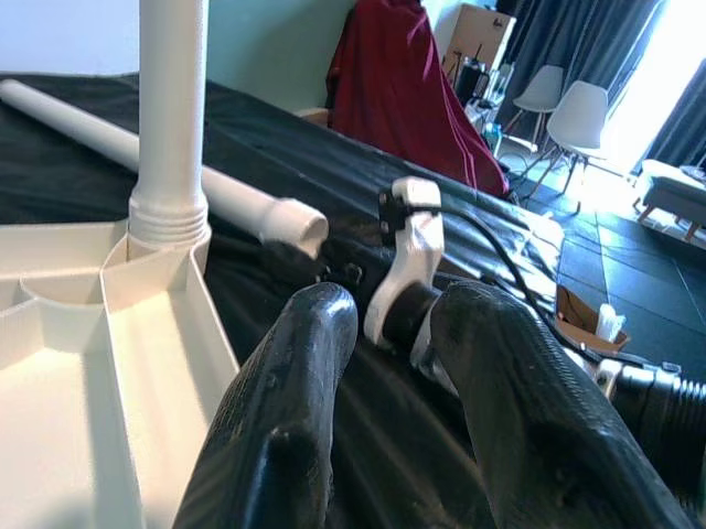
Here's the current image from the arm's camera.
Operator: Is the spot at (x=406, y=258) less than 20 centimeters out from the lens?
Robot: no
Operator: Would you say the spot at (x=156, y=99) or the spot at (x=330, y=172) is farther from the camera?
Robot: The spot at (x=330, y=172) lies farther out.
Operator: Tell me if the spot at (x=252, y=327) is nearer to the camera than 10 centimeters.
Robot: no
